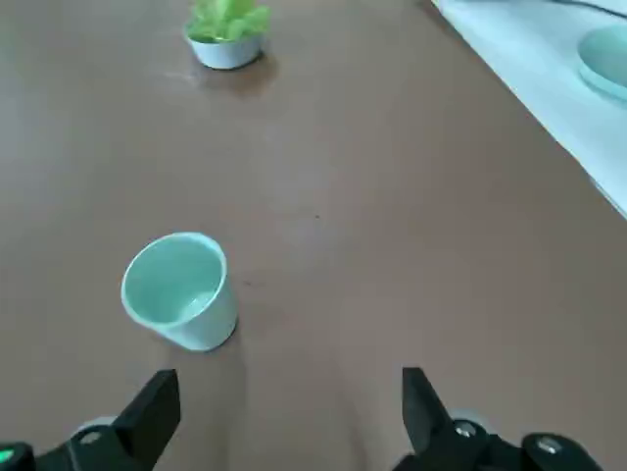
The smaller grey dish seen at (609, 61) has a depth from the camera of 20.8in.
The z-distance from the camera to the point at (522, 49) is 22.3in.
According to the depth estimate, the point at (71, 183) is 18.0in from the camera.
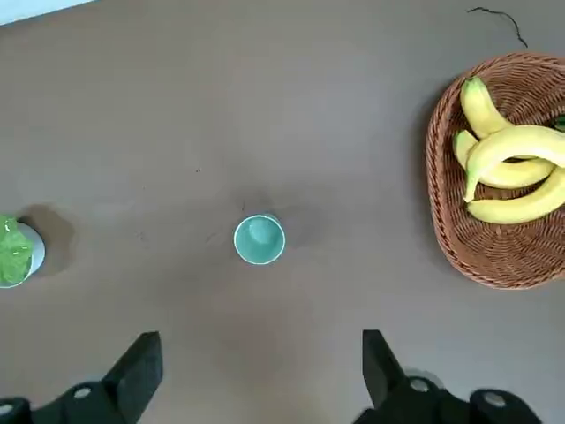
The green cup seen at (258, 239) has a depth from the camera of 23.4in.
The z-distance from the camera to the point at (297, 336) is 24.8in.
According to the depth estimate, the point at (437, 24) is 20.8in from the camera.
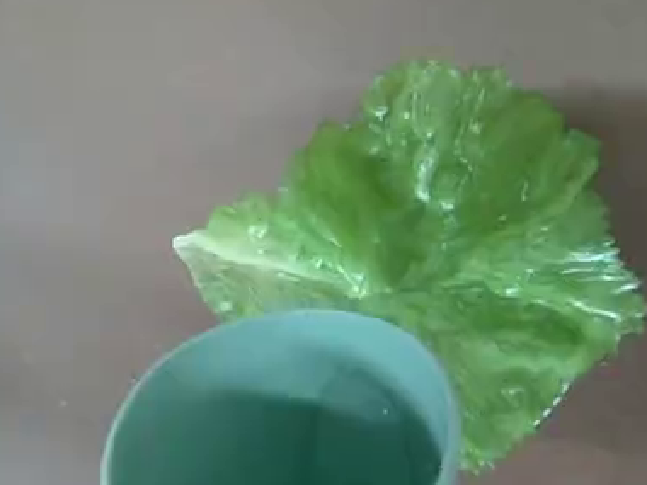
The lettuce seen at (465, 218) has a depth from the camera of 7.8in.
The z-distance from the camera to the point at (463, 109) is 7.4in.
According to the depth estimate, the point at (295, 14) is 11.4in from the camera.
